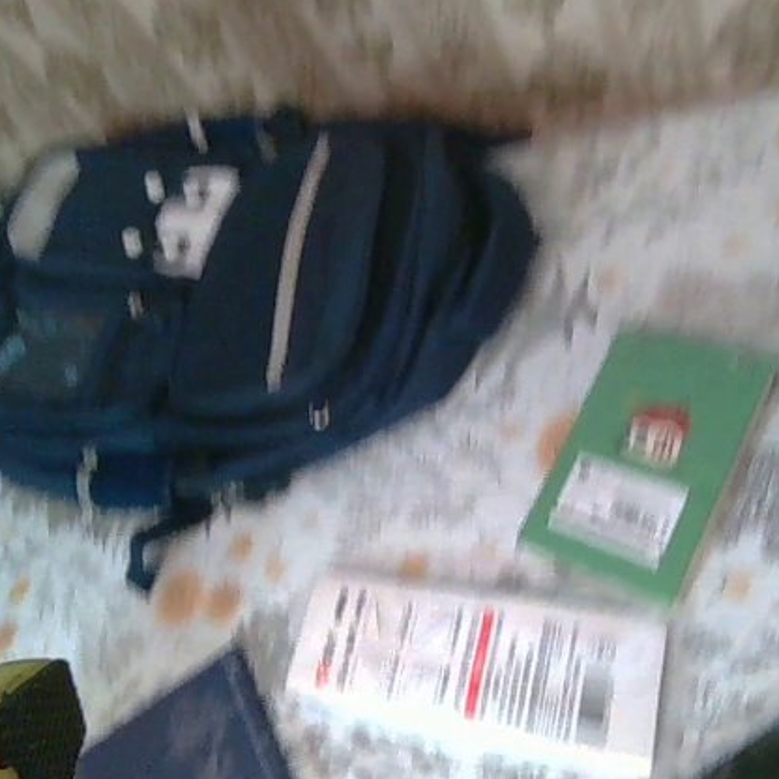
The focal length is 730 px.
- Pushed sideways the long way to the frame's border, which border does the green cover at <633, 489> hit, right or left?
= left
- Sharing only one half of the picture, left or right, which half would mostly show the green cover at <633, 489>?
= right
